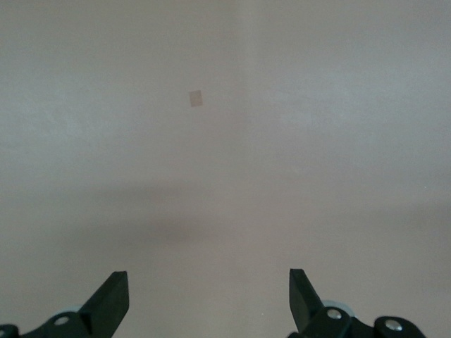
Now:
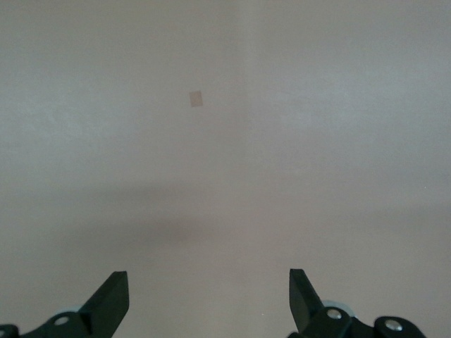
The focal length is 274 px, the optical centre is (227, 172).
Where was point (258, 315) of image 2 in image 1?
[259, 315]
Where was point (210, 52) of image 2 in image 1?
[210, 51]
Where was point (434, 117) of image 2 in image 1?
[434, 116]
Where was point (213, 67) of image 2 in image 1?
[213, 66]
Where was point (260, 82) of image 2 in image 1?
[260, 81]
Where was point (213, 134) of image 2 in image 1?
[213, 134]
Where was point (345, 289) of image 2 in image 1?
[345, 288]
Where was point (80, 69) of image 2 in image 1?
[80, 69]
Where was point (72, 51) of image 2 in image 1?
[72, 51]
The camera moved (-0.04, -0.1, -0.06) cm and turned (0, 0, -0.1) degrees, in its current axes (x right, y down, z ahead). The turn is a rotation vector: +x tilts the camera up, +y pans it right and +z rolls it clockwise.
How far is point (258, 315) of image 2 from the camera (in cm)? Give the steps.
Same point in image 1: (259, 315)
Lens distortion: small
Corrected for the turn = (259, 315) rotated by (0, 0, 0.1) degrees = (259, 315)
Disparity in x = 259 − 258 = 1 px, too small to triangulate
Depth by eye ≈ 59.1 cm
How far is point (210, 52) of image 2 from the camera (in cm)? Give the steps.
Same point in image 1: (210, 51)
Lens distortion: small
Corrected for the turn = (210, 51) rotated by (0, 0, 0.1) degrees = (210, 51)
Disparity in y = 51 − 52 = -1 px, too small to triangulate
Depth by eye ≈ 51.8 cm
